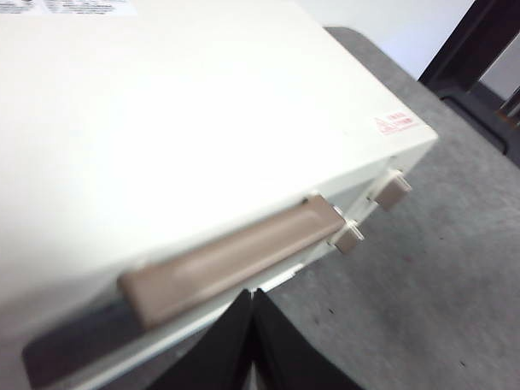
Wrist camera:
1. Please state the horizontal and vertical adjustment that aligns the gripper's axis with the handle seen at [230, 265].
Left 12 mm, down 24 mm.
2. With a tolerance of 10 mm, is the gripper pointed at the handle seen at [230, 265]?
No.
